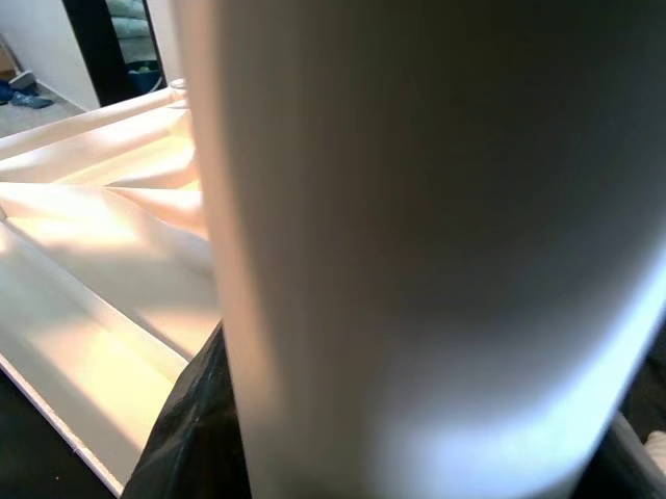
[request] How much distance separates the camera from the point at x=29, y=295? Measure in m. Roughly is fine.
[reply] 0.22 m
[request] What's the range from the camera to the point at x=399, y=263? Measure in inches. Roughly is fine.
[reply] 2 in
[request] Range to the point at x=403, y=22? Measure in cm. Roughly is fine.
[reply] 4 cm
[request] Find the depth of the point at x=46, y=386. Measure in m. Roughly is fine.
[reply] 0.18 m
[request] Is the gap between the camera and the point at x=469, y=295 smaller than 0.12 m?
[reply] yes
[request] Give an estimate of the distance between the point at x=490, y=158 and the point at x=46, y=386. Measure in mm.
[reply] 202 mm
